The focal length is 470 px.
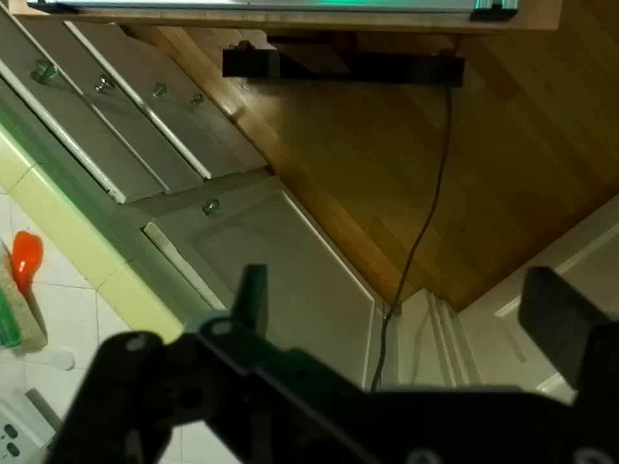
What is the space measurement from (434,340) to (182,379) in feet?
3.23

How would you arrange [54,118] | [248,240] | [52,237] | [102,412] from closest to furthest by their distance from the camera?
[102,412]
[52,237]
[54,118]
[248,240]

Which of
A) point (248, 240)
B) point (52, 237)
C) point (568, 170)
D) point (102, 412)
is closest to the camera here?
point (102, 412)

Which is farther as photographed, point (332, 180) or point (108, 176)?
point (332, 180)

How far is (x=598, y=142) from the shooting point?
1200 millimetres

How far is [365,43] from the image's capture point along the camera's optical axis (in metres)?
1.25

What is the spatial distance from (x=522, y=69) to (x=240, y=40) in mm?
744

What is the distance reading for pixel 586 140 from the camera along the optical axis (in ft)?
3.95

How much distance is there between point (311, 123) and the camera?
132.3 cm

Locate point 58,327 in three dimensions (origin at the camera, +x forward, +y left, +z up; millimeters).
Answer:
(571, 305, -116)

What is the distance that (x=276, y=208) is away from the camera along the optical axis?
117.1 centimetres

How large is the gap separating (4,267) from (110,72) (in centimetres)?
48.9

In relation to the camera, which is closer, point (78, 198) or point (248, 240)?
point (78, 198)

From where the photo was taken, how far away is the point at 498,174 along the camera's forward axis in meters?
1.26

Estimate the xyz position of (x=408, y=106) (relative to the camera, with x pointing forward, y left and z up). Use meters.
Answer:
(1.269, -0.264, 0.337)

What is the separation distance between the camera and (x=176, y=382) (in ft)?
0.36

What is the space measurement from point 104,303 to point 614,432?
565mm

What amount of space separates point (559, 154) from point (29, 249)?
1199mm

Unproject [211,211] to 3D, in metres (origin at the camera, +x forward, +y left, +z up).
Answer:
(0.838, 0.175, 0.036)

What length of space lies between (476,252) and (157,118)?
89.8cm

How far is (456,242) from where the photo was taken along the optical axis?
4.322 ft

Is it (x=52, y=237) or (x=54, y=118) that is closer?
(x=52, y=237)

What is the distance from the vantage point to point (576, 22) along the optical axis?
1.16m
